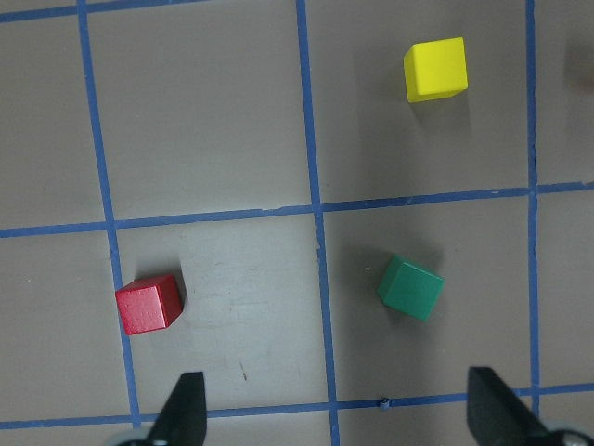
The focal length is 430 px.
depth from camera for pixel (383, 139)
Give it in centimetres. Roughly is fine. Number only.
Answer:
48
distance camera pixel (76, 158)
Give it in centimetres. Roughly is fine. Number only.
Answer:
49
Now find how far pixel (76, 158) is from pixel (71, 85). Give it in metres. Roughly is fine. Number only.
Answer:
0.08
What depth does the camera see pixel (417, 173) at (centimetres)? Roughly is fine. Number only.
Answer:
48
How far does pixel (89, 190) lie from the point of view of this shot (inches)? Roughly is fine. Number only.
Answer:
19
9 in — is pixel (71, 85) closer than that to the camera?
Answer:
No.
